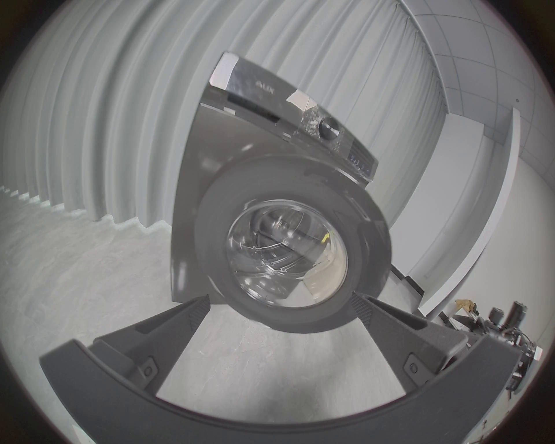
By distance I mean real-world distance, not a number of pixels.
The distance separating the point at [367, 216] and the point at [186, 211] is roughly three hundred ninety-seven millimetres.
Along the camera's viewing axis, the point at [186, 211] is three hundred forty millimetres out.
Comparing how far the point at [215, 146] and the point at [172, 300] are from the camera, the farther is the point at [172, 300].
